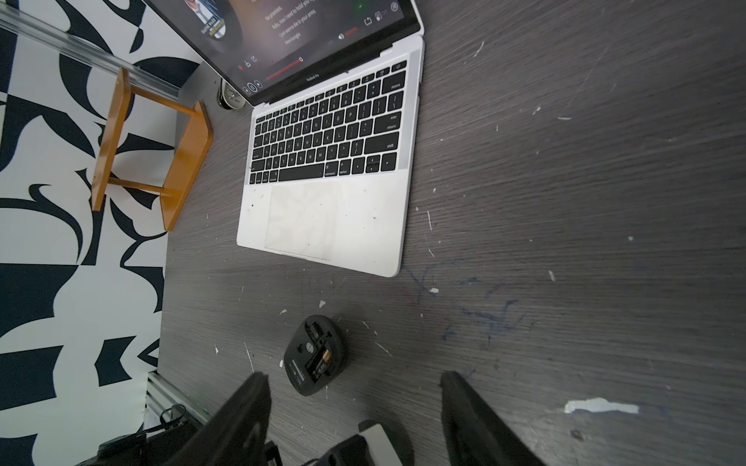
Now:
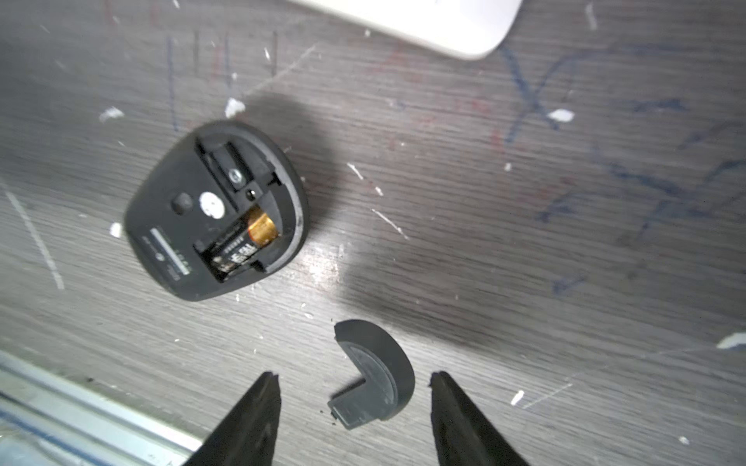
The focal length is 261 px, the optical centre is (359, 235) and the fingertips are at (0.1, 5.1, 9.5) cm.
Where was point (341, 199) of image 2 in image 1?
[362, 338]
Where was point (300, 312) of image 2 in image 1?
[353, 403]
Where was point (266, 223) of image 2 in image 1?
[328, 353]
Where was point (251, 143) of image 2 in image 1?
[321, 321]
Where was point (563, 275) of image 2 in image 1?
[463, 369]
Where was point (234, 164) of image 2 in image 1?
[315, 331]
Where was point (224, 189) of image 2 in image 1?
[313, 340]
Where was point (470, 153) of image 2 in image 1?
[405, 311]
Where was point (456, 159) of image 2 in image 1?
[401, 314]
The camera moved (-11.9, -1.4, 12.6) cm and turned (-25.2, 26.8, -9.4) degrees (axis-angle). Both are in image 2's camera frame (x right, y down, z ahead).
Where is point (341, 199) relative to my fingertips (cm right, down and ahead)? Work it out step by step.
In image 1: (362, 338)
Lens distortion: small
Corrected for the turn = (362, 338) rotated by (25.2, -26.8, 9.4) degrees = (225, 210)
Parallax in x = 225 − 341 = -116 px
Pixels from centre = 225 − 359 = -134 px
Depth = (focal length × move right − pixels from centre × move ahead) ÷ parallax = (261 × (-11.9) − (-134) × 12.6) ÷ (-116) = (-3105.9 − (-1688.4)) ÷ (-116) = -1417.5 ÷ (-116) = 12.2 cm
Right of the camera ≈ -0.8 cm
Down from the camera ≈ -1.5 cm
Offset = (right, down, depth) − fingertips = (-0.8, -1.5, 12.2) − (0.1, 5.1, 9.5) = (-0.9, -6.6, 2.7) cm
Would closing now pinch that exact spot? no
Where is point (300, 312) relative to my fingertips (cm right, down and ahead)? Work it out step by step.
In image 1: (353, 403)
Lens distortion: small
Corrected for the turn = (353, 403) rotated by (25.2, -26.8, 9.4) degrees = (212, 268)
Parallax in x = 212 − 300 = -88 px
Pixels from centre = 212 − 359 = -147 px
Depth = (focal length × move right − pixels from centre × move ahead) ÷ parallax = (261 × (-11.9) − (-147) × 12.6) ÷ (-88) = (-3105.9 − (-1852.2)) ÷ (-88) = -1253.7 ÷ (-88) = 14.2 cm
Right of the camera ≈ -3.2 cm
Down from the camera ≈ 4.0 cm
Offset = (right, down, depth) − fingertips = (-3.2, 4.0, 14.2) − (0.1, 5.1, 9.5) = (-3.3, -1.1, 4.7) cm
Would closing now pinch that exact spot? no
